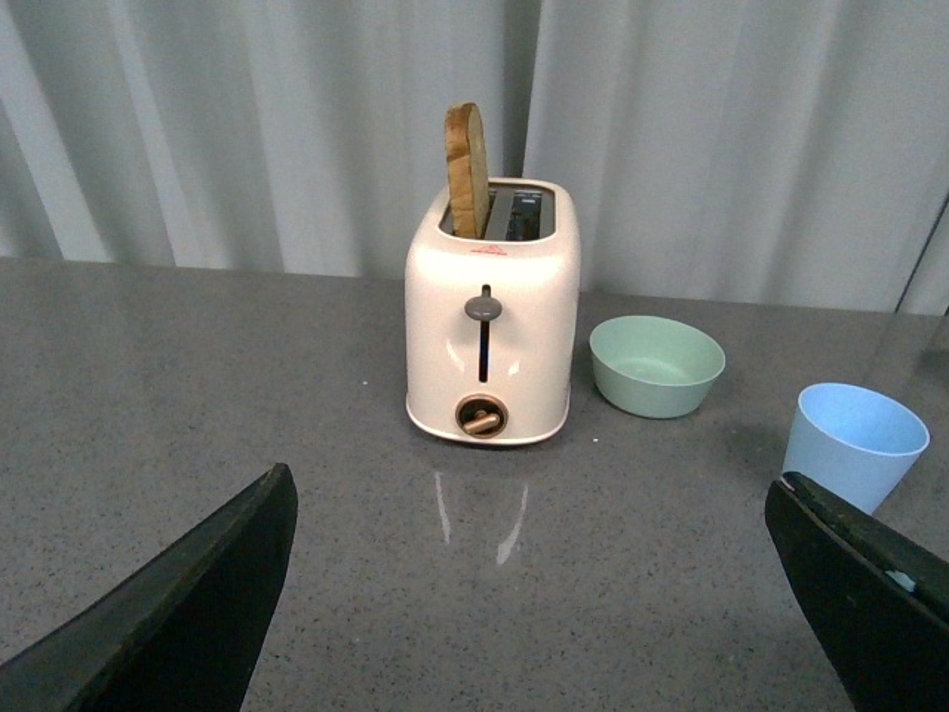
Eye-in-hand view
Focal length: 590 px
When the cream two-slot toaster at (493, 300) and the mint-green bowl at (657, 367) are compared by distance to the camera, the closer is the cream two-slot toaster.
The vector from the cream two-slot toaster at (493, 300) to the mint-green bowl at (657, 367) has a length of 263 mm.
To fit around the mint-green bowl at (657, 367), the fingers should spread 114 mm.
The cream two-slot toaster at (493, 300) has a width of 120 mm.
